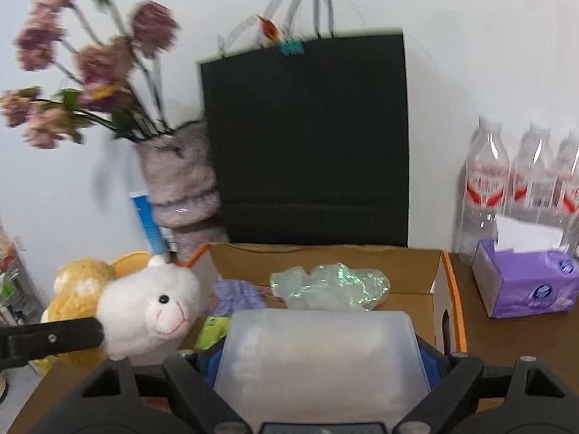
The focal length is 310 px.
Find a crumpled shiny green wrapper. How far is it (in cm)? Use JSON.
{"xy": [331, 281], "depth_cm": 30.6}
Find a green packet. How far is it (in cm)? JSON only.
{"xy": [212, 330], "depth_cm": 34.7}
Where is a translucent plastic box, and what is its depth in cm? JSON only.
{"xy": [321, 364], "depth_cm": 10.8}
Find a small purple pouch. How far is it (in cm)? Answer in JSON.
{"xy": [236, 292], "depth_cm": 39.5}
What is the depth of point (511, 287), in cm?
31.9
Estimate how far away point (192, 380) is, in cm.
7.4
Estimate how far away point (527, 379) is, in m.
0.075
